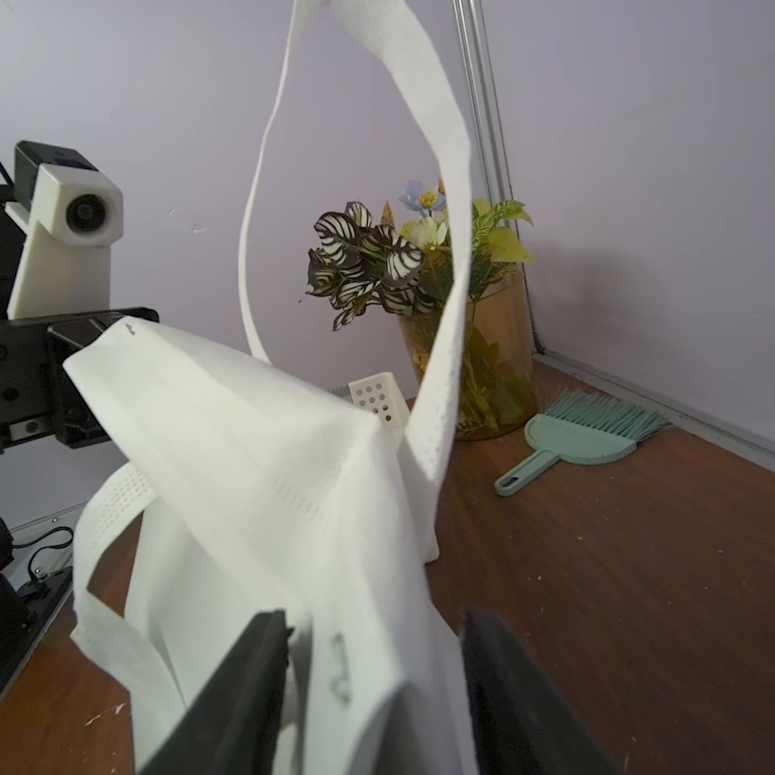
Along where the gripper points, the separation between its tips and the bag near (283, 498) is 3.1 cm.
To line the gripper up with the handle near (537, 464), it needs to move 19.3 cm to the right.
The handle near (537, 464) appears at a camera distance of 46.9 cm.
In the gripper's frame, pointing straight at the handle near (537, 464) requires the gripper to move down.
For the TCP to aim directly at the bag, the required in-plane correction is 2.0 cm to the left and 1.0 cm up.
